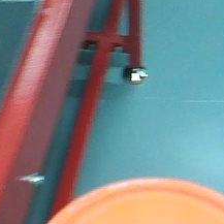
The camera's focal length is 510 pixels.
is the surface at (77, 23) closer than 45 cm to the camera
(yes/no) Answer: No.
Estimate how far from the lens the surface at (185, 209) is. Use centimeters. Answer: 10.5
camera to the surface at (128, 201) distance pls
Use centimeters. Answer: 10.6
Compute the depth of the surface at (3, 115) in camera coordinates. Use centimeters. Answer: 55.6
